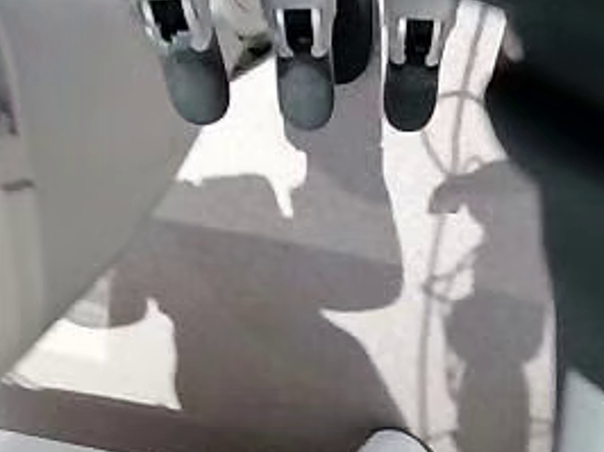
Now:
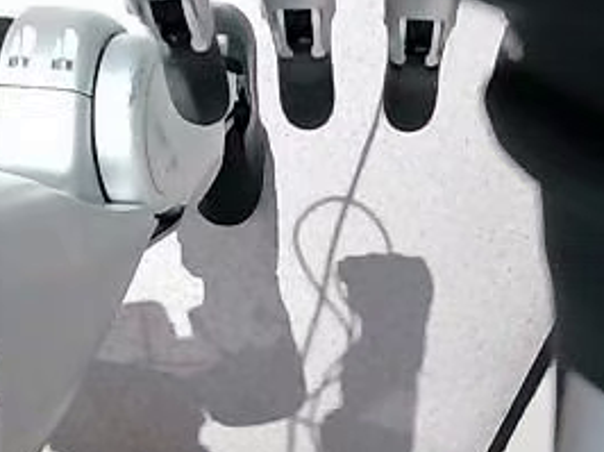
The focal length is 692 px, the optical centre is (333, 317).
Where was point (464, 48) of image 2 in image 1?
out of view
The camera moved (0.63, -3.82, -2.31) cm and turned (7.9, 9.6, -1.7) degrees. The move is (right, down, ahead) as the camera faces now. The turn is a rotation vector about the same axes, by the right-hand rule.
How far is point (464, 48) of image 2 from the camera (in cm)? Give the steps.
Match in image 1: out of view, so can't triangulate
Depth by eye ≈ 66.5 cm
